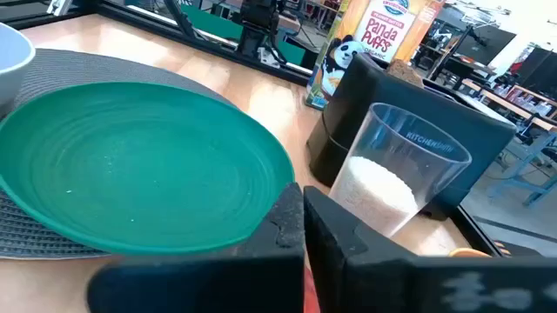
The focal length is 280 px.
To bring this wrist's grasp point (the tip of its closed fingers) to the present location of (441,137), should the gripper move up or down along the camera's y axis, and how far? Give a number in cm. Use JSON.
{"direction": "up", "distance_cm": 3.3}

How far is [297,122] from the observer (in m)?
0.52

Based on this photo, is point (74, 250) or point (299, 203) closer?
point (299, 203)

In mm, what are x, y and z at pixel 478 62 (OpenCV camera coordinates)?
(2364, -1088, 3292)

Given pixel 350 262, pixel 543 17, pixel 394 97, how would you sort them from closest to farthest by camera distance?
pixel 350 262, pixel 394 97, pixel 543 17

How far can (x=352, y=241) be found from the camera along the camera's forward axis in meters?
0.07

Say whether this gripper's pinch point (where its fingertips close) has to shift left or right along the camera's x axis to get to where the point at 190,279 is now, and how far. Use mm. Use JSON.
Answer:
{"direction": "left", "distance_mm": 21}

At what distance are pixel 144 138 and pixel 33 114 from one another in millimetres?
95

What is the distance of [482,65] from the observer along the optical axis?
128.41 inches

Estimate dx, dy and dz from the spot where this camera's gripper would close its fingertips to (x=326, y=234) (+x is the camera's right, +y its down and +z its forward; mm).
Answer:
(3, 3, -35)

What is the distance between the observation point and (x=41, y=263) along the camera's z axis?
18.4 centimetres

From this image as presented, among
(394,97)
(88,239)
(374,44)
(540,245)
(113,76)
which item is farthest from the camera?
(540,245)

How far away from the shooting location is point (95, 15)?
24.34 inches

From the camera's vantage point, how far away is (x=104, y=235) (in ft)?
0.66

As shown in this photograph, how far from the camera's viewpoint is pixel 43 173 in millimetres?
221

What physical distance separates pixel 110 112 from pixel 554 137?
333.1cm

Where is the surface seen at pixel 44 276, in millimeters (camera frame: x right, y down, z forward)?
(-148, 78, 179)

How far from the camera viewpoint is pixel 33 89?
12.51 inches

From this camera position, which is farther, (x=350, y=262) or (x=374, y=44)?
(x=374, y=44)

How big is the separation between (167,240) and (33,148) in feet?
0.44

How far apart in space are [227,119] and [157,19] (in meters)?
0.48

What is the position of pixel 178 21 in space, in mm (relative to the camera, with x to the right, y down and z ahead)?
(-225, -305, 642)

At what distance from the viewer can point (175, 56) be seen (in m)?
0.58

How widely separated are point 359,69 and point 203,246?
0.942 feet

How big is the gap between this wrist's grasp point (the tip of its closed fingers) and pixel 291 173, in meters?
0.20

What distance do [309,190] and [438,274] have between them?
63mm

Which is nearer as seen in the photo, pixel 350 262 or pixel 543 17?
pixel 350 262
